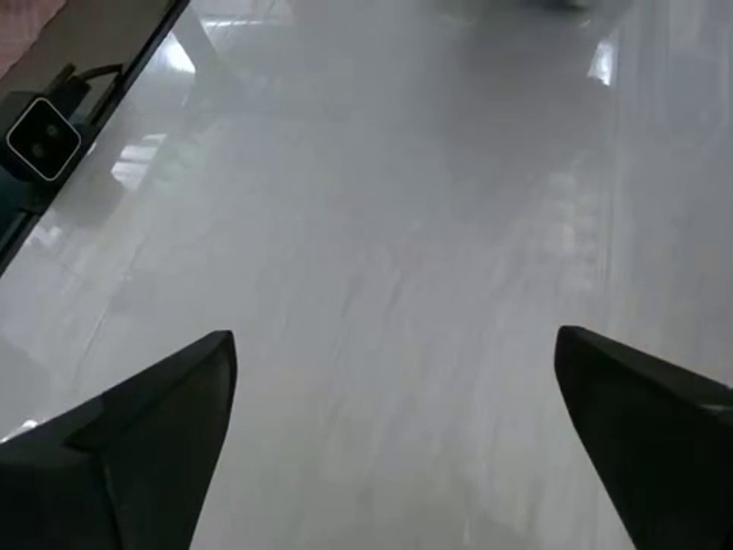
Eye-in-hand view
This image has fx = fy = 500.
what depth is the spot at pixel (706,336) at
Looks like 25.5 cm.
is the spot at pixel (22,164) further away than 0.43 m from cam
no
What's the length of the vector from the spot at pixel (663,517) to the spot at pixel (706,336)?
Estimated: 21.7 cm.
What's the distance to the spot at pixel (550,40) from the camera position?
It's 36.7 cm away.
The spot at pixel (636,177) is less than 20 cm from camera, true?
no
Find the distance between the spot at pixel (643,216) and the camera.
Approximately 29.1 cm.
